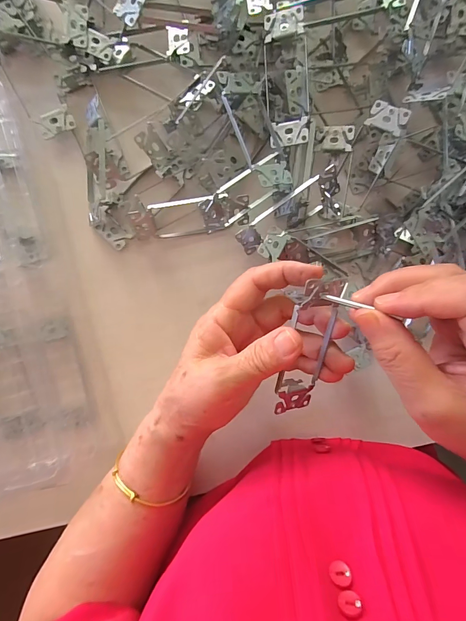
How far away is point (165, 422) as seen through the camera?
9.72 inches

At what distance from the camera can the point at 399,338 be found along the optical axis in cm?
18.1

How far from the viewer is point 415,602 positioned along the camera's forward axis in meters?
0.169

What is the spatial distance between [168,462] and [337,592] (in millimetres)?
138

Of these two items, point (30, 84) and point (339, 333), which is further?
point (30, 84)

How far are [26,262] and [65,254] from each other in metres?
0.033

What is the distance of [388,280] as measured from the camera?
0.192m

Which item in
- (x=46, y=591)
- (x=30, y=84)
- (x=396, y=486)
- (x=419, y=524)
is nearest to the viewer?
(x=419, y=524)

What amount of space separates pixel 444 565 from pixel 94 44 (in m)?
0.454

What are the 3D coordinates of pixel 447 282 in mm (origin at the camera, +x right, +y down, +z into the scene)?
(107, -14, 162)

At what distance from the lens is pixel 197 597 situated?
187mm

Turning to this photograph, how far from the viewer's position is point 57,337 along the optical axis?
320 mm

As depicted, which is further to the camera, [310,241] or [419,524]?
[310,241]

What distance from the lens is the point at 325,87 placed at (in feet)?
1.045

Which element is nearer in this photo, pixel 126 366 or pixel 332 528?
pixel 332 528

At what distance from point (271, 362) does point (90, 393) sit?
7.70 inches

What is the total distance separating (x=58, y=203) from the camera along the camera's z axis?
31.8 cm

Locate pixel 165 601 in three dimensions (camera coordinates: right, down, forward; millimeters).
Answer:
(-39, 167, 194)

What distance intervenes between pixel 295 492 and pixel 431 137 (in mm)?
346

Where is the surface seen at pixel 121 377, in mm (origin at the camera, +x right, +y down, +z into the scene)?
(-108, 65, 328)

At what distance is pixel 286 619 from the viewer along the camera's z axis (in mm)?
169

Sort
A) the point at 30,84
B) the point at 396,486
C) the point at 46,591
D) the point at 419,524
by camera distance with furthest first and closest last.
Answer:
1. the point at 30,84
2. the point at 46,591
3. the point at 396,486
4. the point at 419,524

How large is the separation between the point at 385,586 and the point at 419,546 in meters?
0.029
